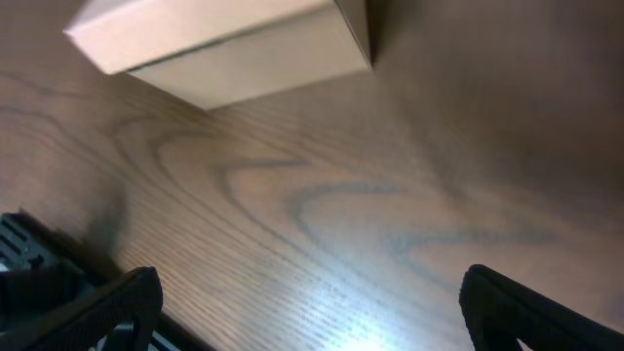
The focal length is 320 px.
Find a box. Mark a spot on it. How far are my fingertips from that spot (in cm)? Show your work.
Where the fingertips would meet: at (308, 290), depth: about 9.5 cm
Box: at (224, 52), depth: about 24.2 cm
Forward = object depth - fingertip depth = 24.2 - 9.5 = 14.7 cm
Right of the fingertips: about -6.5 cm
Down from the fingertips: about -12.9 cm
Straight-line distance = sqrt(forward^2 + right^2 + down^2) = sqrt(14.7^2 + (-6.5)^2 + (-12.9)^2) = 20.6 cm
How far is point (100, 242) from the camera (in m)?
0.40
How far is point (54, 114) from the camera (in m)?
0.49
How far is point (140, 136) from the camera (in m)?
0.40
